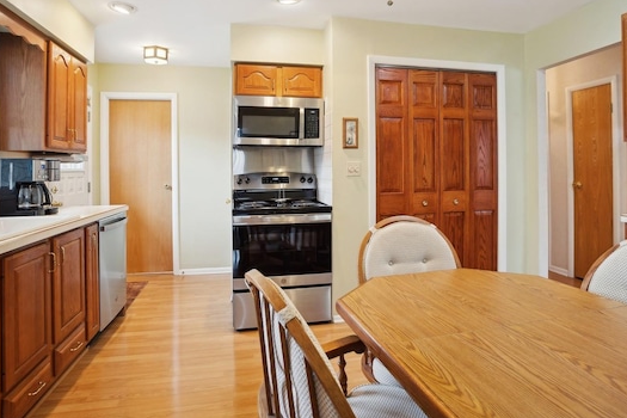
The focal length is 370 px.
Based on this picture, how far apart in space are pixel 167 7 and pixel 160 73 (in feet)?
5.19

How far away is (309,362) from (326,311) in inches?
96.2

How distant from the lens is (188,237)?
435cm

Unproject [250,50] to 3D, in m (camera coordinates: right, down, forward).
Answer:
(-0.52, -1.30, 3.01)

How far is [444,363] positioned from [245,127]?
99.8 inches

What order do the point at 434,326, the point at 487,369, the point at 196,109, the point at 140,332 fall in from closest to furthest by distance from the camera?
the point at 487,369
the point at 434,326
the point at 140,332
the point at 196,109

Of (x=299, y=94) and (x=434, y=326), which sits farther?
(x=299, y=94)

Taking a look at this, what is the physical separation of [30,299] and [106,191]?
105 inches

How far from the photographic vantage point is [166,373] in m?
2.20

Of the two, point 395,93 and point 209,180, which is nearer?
point 395,93

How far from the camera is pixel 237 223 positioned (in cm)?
278

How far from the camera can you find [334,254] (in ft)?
9.77

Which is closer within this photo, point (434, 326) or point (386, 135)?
point (434, 326)

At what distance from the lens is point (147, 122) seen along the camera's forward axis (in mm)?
4233

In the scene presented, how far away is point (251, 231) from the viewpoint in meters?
2.81

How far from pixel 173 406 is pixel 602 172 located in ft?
13.9

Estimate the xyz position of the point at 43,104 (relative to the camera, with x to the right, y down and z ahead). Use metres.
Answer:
(-1.75, -0.68, 2.37)

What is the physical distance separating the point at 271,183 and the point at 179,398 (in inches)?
77.8

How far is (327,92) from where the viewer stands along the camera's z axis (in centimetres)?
300

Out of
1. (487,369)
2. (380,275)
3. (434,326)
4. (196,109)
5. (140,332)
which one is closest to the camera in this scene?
(487,369)

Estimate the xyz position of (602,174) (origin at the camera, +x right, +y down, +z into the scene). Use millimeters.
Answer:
(2881, -343, 3726)

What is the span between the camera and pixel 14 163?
233 cm

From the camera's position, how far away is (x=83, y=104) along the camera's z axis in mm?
2880
